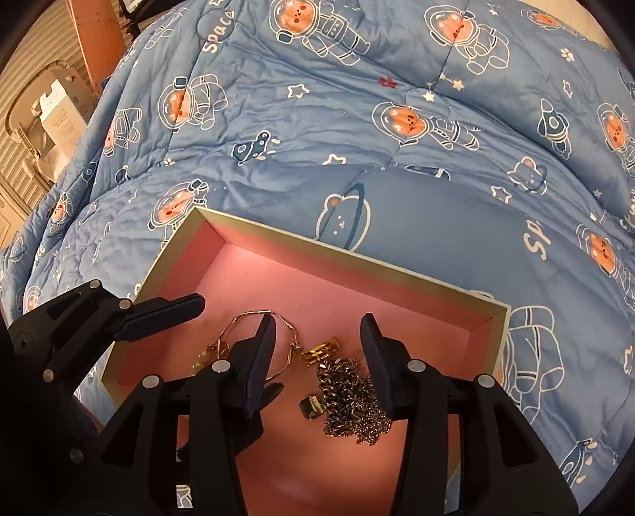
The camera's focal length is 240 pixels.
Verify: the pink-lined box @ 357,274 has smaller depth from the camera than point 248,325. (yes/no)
yes
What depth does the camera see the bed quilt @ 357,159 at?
The range from the camera to the bed quilt @ 357,159 is 21.8 centimetres.
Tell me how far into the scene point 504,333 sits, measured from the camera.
Along the camera's viewing axis, point 504,333 is 7.9 centimetres out.
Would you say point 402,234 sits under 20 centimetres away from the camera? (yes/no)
yes
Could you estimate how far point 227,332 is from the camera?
Relative to the camera, point 227,332 sits at a depth of 15.6 centimetres.
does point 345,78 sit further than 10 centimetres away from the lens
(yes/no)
yes
